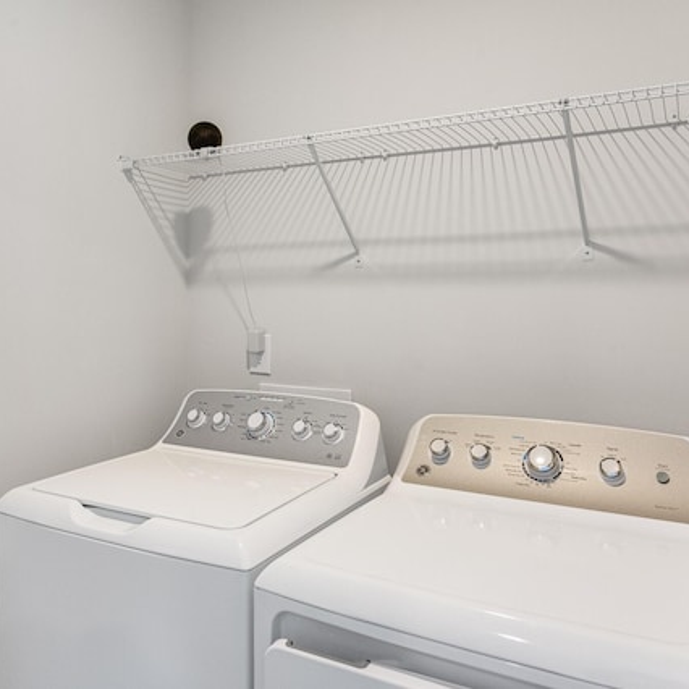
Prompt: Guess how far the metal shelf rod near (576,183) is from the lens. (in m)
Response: About 1.49 metres.

